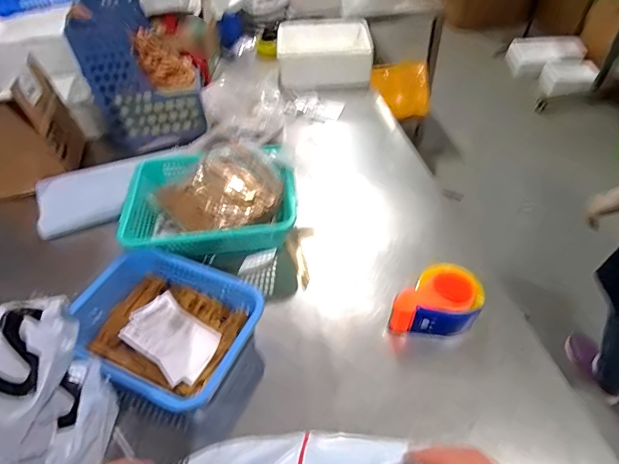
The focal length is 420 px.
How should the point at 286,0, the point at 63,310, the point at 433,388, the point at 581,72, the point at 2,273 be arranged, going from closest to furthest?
the point at 63,310 < the point at 433,388 < the point at 2,273 < the point at 286,0 < the point at 581,72

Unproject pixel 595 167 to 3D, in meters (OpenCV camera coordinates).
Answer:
(1.356, -0.303, 1.903)

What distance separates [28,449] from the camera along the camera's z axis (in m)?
0.535

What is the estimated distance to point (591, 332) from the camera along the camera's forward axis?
1349 mm

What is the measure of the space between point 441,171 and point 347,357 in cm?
152.5

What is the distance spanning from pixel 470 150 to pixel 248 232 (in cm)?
173.5

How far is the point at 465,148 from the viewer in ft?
7.228

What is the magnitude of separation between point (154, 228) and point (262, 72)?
678 mm

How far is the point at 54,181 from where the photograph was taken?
3.315 feet

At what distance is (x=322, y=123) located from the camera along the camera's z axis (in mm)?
1191

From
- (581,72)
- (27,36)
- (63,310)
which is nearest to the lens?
(63,310)

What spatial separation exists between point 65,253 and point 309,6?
4.214 ft

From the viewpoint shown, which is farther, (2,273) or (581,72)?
(581,72)

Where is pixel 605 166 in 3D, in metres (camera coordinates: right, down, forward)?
(1.404, -0.312, 1.896)

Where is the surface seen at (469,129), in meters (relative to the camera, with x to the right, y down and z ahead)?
(0.899, -0.572, 2.286)

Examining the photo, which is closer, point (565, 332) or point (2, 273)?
point (2, 273)

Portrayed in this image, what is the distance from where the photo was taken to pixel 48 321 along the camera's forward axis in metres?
0.553

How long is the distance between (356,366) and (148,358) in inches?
13.85

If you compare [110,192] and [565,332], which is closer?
[110,192]

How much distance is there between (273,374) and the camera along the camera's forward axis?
73.8cm

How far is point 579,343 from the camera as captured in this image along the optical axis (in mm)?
1367

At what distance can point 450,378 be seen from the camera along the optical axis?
67.7 cm

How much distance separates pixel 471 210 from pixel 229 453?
66.87 inches
